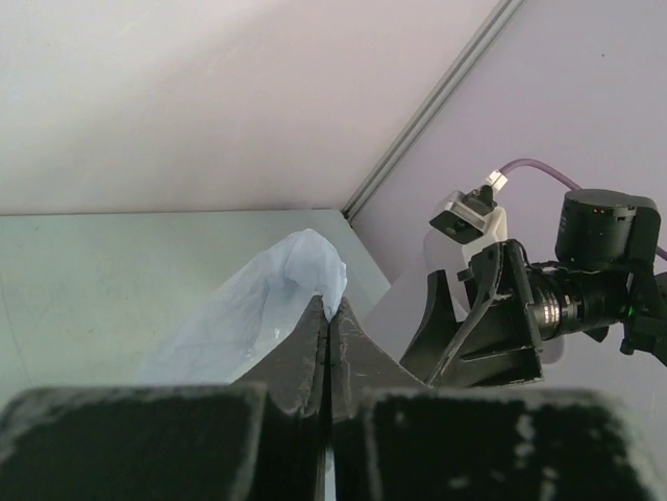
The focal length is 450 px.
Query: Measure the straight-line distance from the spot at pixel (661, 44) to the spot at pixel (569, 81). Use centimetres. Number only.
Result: 13.1
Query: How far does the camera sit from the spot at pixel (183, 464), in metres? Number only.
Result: 0.030
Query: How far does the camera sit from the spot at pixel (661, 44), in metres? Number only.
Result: 0.670
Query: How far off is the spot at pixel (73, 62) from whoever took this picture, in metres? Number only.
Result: 0.497
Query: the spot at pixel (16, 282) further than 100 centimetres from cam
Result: No
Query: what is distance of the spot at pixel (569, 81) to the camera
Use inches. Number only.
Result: 30.0
